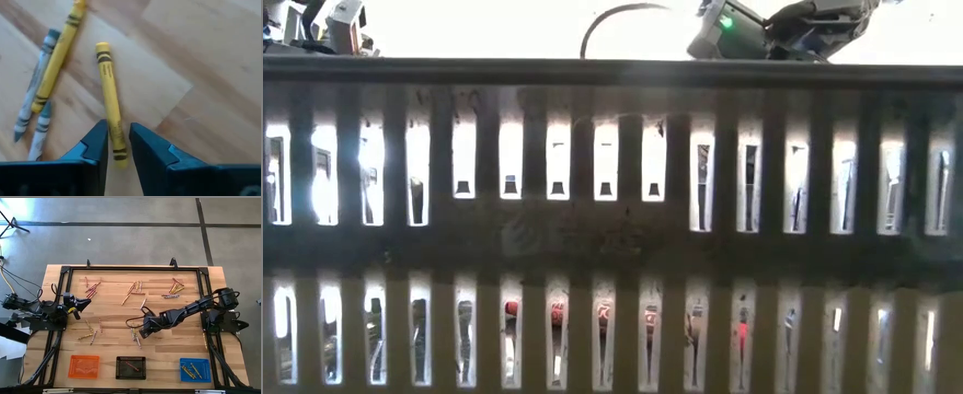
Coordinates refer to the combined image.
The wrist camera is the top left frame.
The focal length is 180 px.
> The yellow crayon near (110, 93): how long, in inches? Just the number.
3.0
